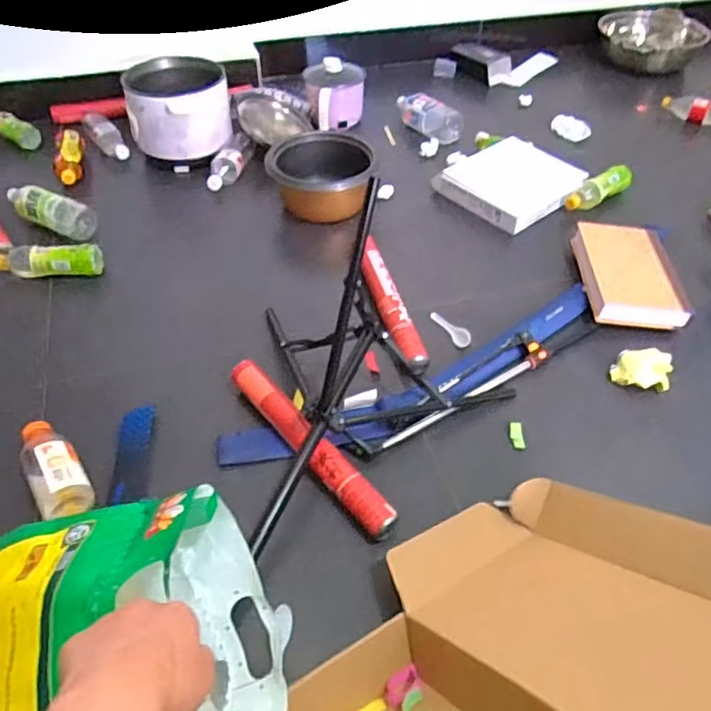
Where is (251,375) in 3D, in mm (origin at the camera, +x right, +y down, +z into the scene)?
(-174, 33, 1001)

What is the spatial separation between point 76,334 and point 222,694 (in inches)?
31.80

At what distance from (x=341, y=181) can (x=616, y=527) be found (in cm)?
93.6

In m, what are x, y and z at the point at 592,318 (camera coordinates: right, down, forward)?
(0.460, -0.071, 1.165)

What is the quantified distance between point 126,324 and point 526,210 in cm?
92.4

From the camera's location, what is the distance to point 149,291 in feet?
4.140

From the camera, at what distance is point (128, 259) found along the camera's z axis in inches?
51.42

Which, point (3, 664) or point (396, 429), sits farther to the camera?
point (396, 429)

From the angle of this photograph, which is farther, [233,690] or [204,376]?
[204,376]

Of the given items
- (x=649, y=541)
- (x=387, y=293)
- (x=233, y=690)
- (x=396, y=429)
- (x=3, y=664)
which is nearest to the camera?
(x=3, y=664)

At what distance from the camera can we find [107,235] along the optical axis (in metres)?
1.357

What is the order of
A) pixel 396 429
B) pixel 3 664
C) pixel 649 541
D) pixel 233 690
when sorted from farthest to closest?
1. pixel 396 429
2. pixel 649 541
3. pixel 233 690
4. pixel 3 664

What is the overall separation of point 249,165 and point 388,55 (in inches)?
34.69

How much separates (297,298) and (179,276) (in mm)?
264

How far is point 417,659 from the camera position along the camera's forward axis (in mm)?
712

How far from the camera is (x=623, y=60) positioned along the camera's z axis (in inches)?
82.43

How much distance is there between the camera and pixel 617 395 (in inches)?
40.75

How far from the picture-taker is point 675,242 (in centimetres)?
141.1

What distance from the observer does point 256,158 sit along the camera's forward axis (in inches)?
61.74

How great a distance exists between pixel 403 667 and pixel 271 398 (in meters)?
0.442

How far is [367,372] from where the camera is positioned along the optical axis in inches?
42.74

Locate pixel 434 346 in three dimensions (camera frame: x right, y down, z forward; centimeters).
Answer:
(15.0, -1.7, 114.1)

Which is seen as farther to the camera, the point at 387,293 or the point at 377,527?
the point at 387,293
